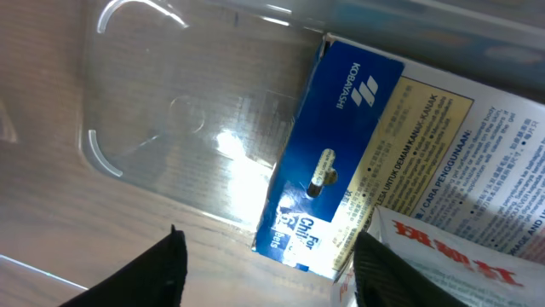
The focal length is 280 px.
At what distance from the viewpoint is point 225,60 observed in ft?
0.46

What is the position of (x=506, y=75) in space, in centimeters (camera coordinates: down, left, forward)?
(-3.4, -10.6, 12.3)

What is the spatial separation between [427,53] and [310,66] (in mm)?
53

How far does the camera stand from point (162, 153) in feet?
0.53

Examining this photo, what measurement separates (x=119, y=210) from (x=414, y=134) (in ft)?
0.57

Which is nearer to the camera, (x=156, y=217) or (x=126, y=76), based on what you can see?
(x=126, y=76)

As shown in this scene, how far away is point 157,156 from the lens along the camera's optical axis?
0.16 metres

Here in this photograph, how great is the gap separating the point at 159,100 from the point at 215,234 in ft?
0.28

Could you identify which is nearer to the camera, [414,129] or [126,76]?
[414,129]

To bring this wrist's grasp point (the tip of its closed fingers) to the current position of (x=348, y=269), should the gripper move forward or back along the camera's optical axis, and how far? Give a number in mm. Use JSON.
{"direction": "forward", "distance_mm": 28}

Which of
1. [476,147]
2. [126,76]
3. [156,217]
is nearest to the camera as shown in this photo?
[476,147]

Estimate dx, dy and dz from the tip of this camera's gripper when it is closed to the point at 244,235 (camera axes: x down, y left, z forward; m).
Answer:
(0.015, 0.015, 0.072)

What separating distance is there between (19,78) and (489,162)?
24.5 centimetres

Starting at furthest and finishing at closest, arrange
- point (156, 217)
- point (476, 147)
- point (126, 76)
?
1. point (156, 217)
2. point (126, 76)
3. point (476, 147)

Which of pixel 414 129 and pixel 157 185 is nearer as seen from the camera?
pixel 414 129

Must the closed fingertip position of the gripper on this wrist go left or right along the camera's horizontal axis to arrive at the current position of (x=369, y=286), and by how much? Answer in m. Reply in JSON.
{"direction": "right", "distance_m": 0.030}

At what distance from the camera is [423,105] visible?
102 millimetres

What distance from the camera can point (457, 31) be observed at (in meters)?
0.12

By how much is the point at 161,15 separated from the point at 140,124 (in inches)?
2.34

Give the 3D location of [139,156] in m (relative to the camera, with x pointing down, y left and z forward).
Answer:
(0.002, 0.078, 0.164)

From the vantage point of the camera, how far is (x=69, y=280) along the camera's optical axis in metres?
0.20

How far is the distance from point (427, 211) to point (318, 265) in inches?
2.06

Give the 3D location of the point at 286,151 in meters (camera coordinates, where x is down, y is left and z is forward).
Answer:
(0.000, -0.007, 0.113)

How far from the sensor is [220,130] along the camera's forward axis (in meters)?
0.15

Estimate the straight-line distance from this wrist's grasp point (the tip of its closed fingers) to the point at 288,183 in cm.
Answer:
3.2

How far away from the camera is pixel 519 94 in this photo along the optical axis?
0.405 feet

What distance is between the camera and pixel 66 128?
0.548 feet
